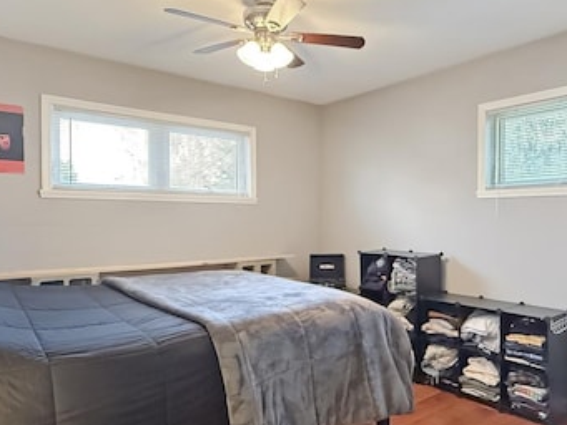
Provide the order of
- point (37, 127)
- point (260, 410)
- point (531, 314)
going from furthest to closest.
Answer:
1. point (37, 127)
2. point (531, 314)
3. point (260, 410)

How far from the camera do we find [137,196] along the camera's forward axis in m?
3.90

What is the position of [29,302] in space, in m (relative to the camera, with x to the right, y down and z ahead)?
(-1.21, 0.45, 2.35)

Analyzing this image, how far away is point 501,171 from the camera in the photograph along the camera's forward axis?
3.38 meters

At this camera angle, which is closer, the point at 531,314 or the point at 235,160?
the point at 531,314

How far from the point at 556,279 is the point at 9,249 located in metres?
3.72

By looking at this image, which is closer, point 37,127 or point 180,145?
point 37,127

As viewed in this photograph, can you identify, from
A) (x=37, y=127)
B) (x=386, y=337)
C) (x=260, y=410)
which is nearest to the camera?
(x=260, y=410)

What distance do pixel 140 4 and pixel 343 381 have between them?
7.66 ft

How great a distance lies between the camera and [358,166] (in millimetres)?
4517

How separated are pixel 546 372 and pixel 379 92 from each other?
2756 millimetres

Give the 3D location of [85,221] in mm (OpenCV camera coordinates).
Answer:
(-1463, 87, 3677)

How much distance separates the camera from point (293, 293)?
8.07ft

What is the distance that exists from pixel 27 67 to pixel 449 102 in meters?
3.09

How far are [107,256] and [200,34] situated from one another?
5.87 feet

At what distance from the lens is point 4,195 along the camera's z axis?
11.2 feet

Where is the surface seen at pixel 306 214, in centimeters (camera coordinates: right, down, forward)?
(26, 4, 485)

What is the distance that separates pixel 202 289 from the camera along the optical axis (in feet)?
8.78

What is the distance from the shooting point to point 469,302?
3246 mm

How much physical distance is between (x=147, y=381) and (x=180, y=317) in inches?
17.1

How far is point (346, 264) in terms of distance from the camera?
4617 mm

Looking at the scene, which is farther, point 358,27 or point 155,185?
point 155,185

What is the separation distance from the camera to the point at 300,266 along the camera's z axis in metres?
4.78
